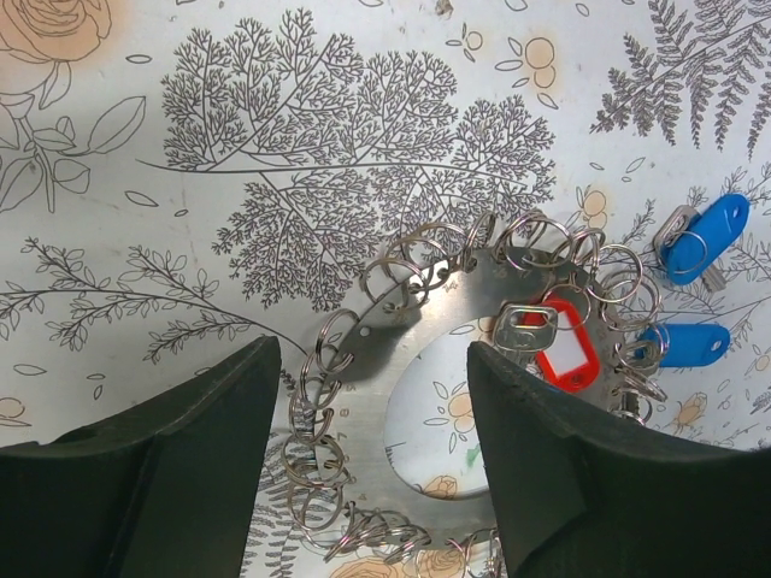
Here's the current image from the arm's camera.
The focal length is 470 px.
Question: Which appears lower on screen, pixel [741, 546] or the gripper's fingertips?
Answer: In the 2D image, pixel [741, 546] appears lower than the gripper's fingertips.

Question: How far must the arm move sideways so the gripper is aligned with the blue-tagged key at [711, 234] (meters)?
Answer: Close to 0.142 meters right.

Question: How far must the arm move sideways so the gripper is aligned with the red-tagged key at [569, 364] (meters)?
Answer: Close to 0.082 meters right.

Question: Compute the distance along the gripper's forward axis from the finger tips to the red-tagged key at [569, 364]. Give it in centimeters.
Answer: 2.1 centimeters ahead.

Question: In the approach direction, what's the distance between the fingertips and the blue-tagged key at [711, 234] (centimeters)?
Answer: 6.4 centimeters or so.

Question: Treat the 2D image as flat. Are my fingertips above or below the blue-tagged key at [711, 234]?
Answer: The fingertips appear below the blue-tagged key at [711, 234] in the 2D image.

